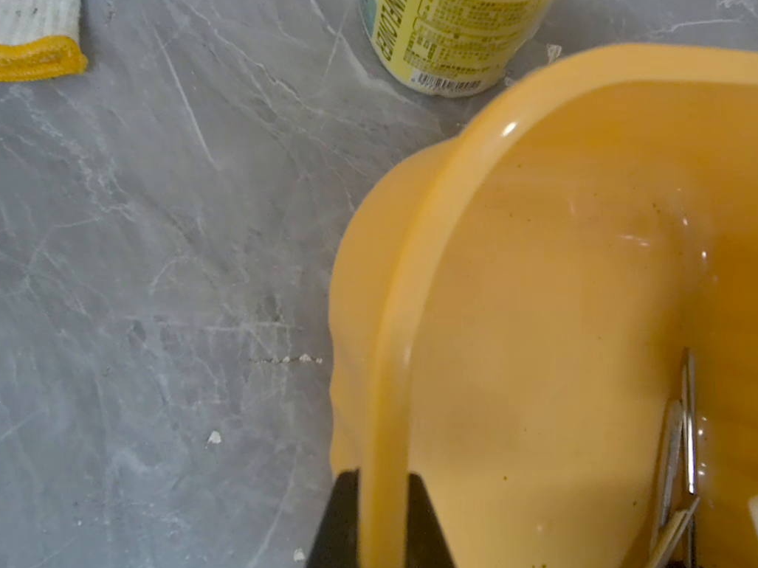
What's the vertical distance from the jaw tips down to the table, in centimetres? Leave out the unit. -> 9.4
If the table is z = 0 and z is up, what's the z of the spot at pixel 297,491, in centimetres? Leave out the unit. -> 0.0
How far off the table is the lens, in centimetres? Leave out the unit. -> 19.7
